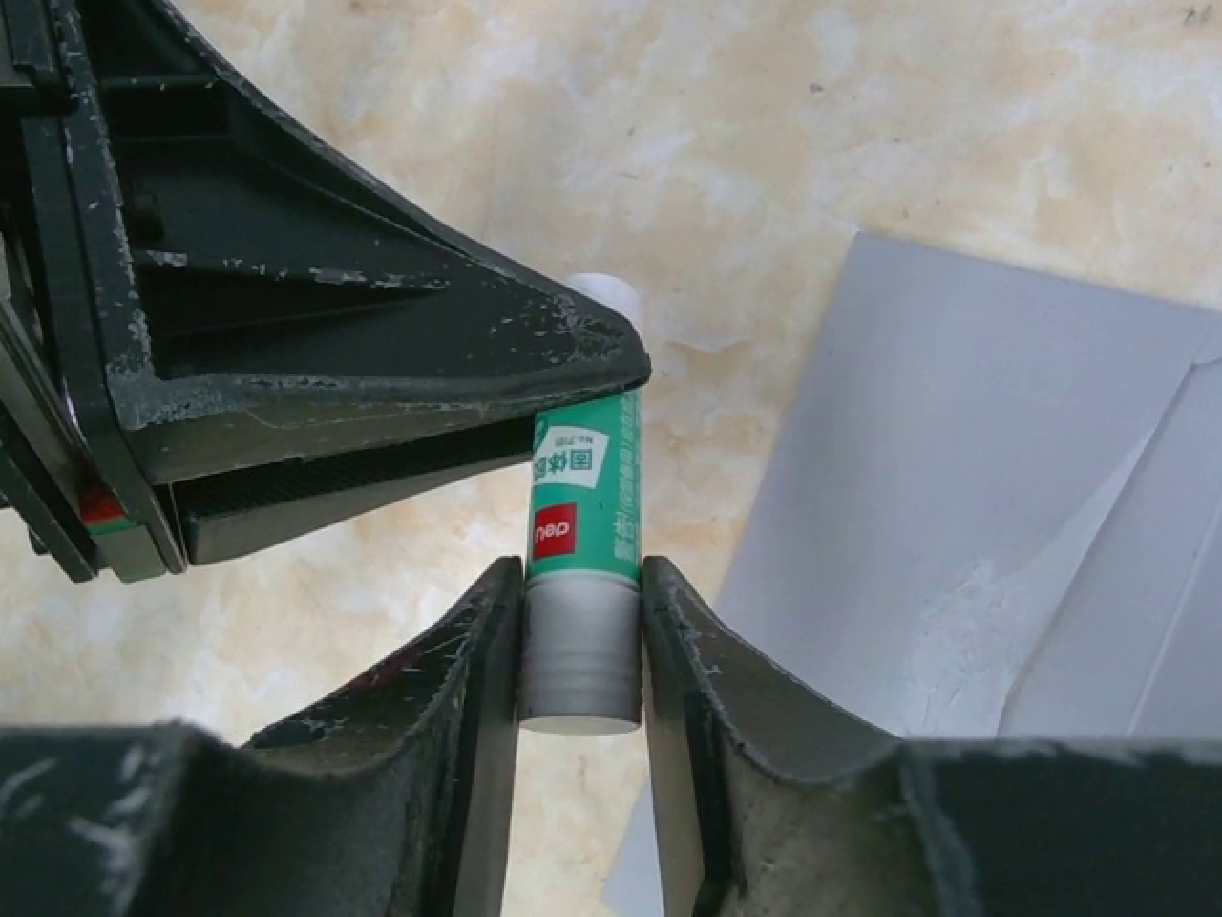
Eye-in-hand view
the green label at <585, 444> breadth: 0.02 m
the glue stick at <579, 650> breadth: 0.02 m
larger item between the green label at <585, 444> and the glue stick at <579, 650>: the glue stick
